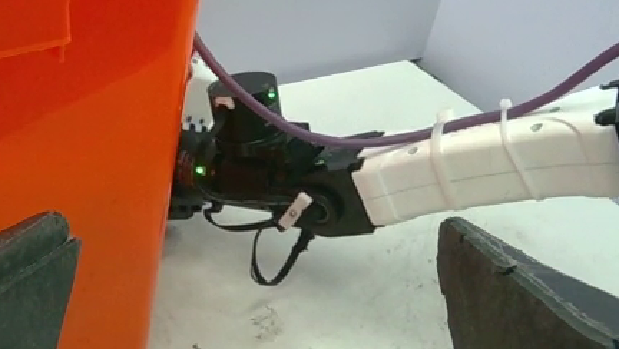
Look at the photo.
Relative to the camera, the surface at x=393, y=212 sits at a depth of 463mm.
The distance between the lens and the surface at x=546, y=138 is 385mm.
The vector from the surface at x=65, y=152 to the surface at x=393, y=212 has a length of 261mm.
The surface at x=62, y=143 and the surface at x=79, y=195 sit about 37mm from each other.
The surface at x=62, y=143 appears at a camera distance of 264mm.
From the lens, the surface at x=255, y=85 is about 480mm away.
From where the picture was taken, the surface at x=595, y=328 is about 83mm away.
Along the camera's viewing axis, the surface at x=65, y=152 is 267mm out.
